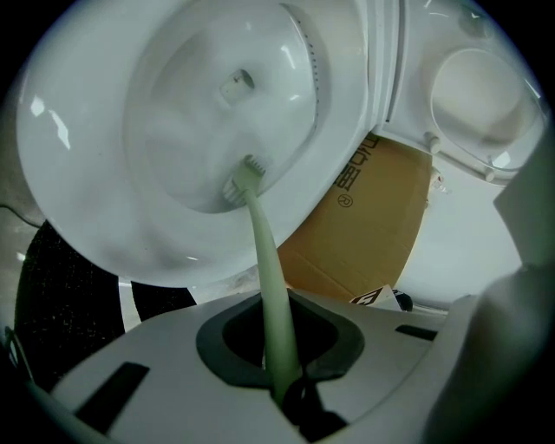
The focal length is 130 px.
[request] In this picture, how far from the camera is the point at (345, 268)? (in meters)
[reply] 0.257 meters
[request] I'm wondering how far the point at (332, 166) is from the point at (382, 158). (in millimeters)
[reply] 212 millimeters
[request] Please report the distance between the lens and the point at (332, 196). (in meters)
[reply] 0.305 meters
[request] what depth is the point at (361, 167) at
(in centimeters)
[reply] 30.5 centimeters
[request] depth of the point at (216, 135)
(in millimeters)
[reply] 242 millimeters
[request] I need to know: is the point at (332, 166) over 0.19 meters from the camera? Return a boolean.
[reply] true
